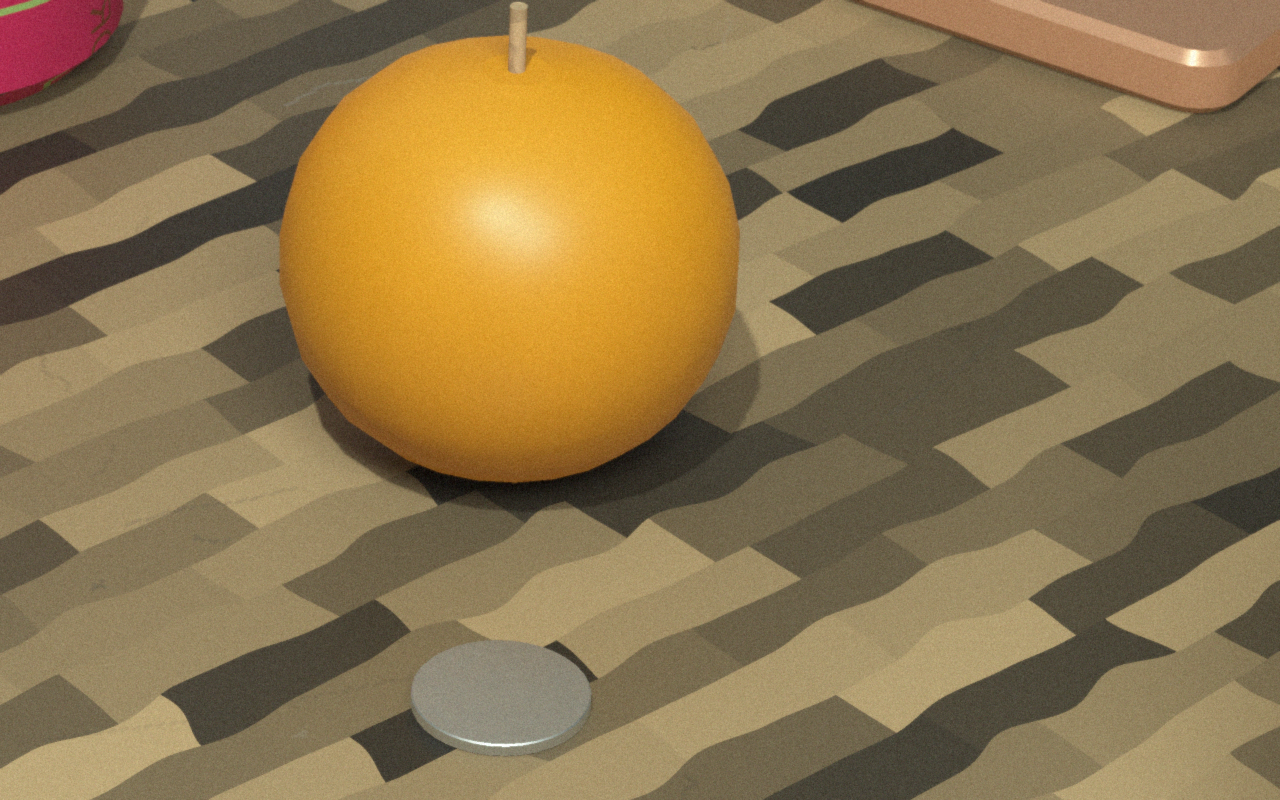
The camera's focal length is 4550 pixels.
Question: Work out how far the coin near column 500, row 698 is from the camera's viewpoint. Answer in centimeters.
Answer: 62.3 centimeters

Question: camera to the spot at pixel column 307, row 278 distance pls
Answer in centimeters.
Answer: 64.9 centimeters

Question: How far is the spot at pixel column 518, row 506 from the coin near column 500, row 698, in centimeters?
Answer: 5.1 centimeters

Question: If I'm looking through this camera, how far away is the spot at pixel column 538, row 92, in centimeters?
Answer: 64.5 centimeters

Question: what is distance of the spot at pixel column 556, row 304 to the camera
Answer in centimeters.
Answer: 63.5 centimeters

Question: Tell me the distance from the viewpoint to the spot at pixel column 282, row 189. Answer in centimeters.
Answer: 74.3 centimeters

